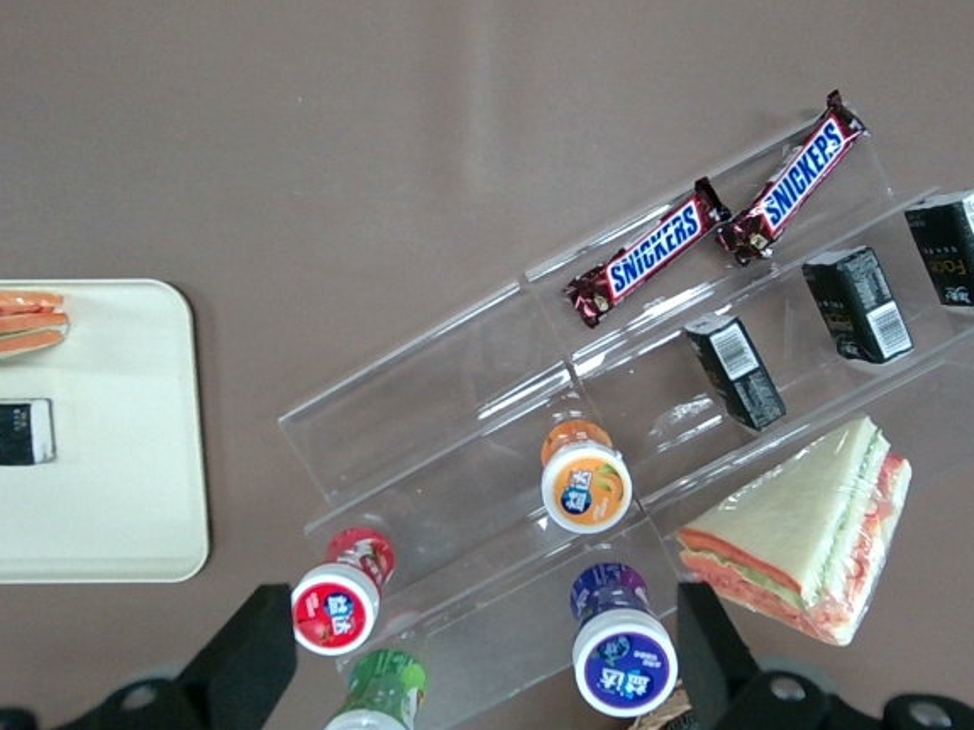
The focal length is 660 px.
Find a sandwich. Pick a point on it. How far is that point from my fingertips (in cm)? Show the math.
Where the fingertips would meet: at (491, 589), depth ~ 15.5 cm
Sandwich: at (793, 549), depth ~ 33.6 cm
Forward = object depth - fingertip depth = 33.6 - 15.5 = 18.1 cm
Right of the fingertips ~ 14.5 cm
Down from the fingertips ~ 4.2 cm
Distance = sqrt(forward**2 + right**2 + down**2) = sqrt(18.1**2 + 14.5**2 + 4.2**2) = 23.6 cm
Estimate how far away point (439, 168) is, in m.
0.537
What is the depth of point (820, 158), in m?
0.492
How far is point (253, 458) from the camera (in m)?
0.570
